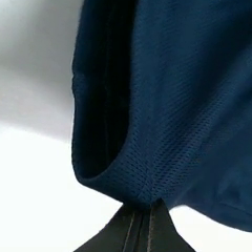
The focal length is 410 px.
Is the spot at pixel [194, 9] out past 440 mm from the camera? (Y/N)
N
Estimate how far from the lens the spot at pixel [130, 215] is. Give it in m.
0.121 m
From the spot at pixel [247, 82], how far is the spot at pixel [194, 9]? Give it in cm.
6.4 cm
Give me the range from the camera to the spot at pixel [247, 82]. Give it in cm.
25.2 cm
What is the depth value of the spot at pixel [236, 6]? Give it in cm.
22.6 cm
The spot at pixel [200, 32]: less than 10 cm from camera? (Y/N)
N
